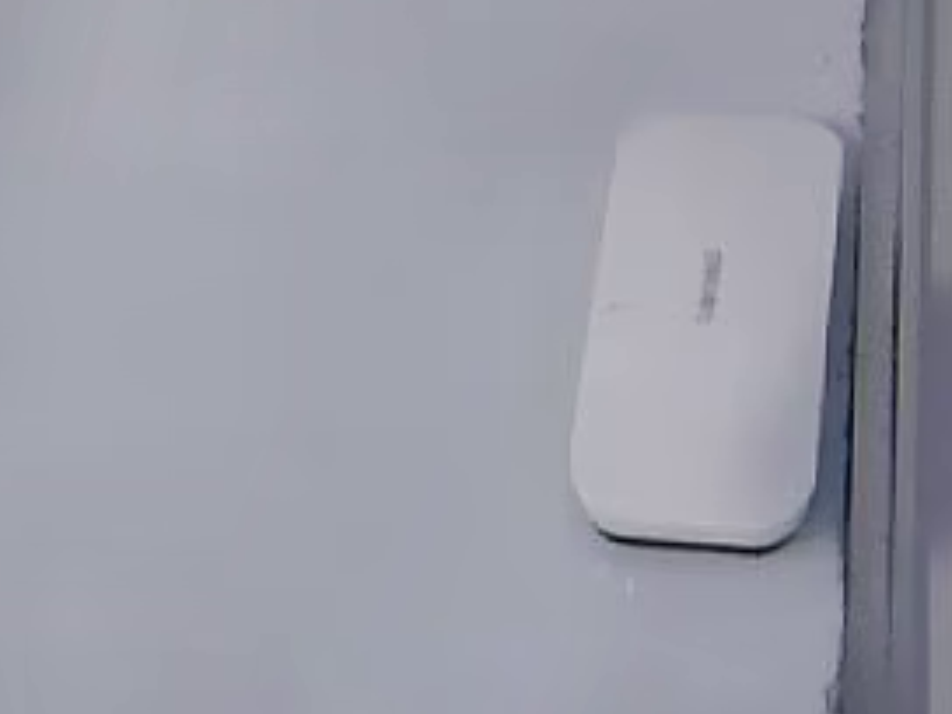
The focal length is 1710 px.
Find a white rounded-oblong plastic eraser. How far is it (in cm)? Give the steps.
Position in the image: (708, 316)
Edge pixels: (592, 318), (823, 338)
Apparent size = √((823 - 592)² + (338 - 318)²) = 232 px
Actual size ≈ 6.0 cm
Distance from the camera = focal length · actual size / apparent size = 1710 · 6.0 / 232 = 44.2 cm
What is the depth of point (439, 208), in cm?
51.4
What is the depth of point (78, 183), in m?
0.54
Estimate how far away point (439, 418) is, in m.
0.48
